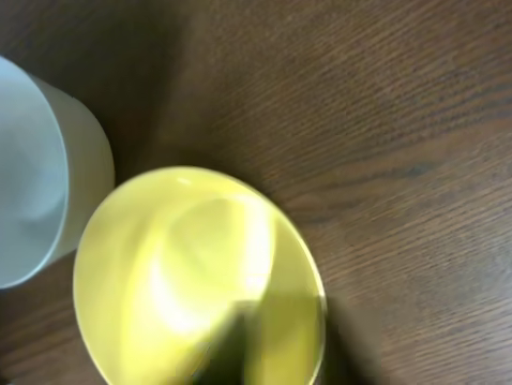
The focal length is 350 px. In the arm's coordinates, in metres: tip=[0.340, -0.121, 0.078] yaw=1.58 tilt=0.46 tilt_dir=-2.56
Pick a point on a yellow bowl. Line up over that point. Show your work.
Yellow bowl: pixel (183, 279)
Spot straight below the gripper: (320, 251)
Error right in the image ≈ -0.070 m
Error up in the image ≈ -0.016 m
Image right, in the arm's axes = (cos(yaw), sin(yaw)) = (cos(1.58), sin(1.58)) = (-0.009, 1.000)
Image up, in the arm's axes = (-sin(yaw), cos(yaw)) = (-1.000, -0.009)
Move = error right × image right + error up × image up = -0.070 × (-0.009, 1.000) + (-0.016) × (-1.000, -0.009) = (0.017, -0.070) m
Goal = tip + move = (0.340, -0.121) + (0.017, -0.070) = (0.357, -0.191) m
Distance to move = √(0.017² + (-0.070)²) = 0.072 m
Lined up before moving (within 0.02 m)? 0.072 ≥ 0.02, so no
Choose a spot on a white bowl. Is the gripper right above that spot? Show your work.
White bowl: pixel (0, 172)
Spot straight below the gripper: (320, 251)
Error right in the image ≈ -0.206 m
Error up in the image ≈ 0.040 m
Image right, in the arm's axes = (cos(yaw), sin(yaw)) = (cos(1.58), sin(1.58)) = (-0.009, 1.000)
Image up, in the arm's axes = (-sin(yaw), cos(yaw)) = (-1.000, -0.009)
Move = error right × image right + error up × image up = -0.206 × (-0.009, 1.000) + 0.040 × (-1.000, -0.009) = (-0.038, -0.206) m
Goal = tip + move = (0.340, -0.121) + (-0.038, -0.206) = (0.302, -0.327) m
Distance to move = √((-0.038)² + (-0.206)²) = 0.209 m
Lined up (within 0.02 m)? 0.209 ≥ 0.02, so no
